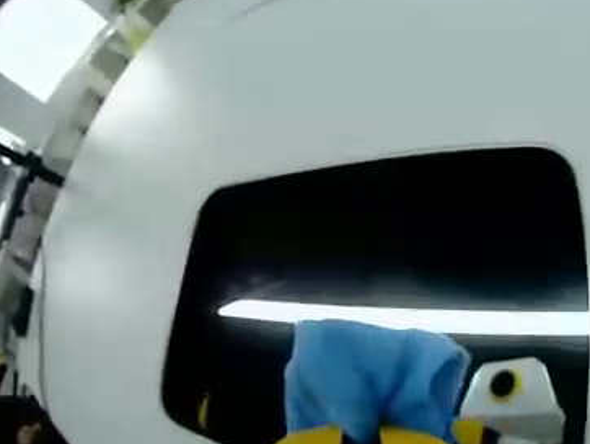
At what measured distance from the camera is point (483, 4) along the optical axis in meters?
0.198

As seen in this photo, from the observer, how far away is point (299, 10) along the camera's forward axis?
0.338 metres

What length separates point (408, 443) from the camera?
0.079 meters

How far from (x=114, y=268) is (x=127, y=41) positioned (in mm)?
4298

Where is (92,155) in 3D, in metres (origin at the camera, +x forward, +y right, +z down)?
(0.558, -0.381, -0.135)

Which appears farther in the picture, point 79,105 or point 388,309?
point 79,105

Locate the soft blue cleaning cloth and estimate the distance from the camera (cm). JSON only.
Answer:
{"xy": [365, 376], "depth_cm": 10.0}

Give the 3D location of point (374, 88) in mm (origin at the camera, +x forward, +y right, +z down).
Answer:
(209, 48, -88)

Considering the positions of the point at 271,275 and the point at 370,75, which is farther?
the point at 370,75

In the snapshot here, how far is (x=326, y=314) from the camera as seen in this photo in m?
0.153

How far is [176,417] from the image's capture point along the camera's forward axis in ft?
0.587

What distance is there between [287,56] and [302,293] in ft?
0.744

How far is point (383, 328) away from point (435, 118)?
0.400 feet

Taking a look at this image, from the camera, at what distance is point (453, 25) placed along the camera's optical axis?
7.92 inches

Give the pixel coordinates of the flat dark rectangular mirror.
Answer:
[375, 257]

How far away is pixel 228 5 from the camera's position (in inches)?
20.06

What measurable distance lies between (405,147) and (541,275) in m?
0.098

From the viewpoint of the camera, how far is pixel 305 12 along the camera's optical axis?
326 millimetres

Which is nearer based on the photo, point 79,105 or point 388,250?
point 388,250
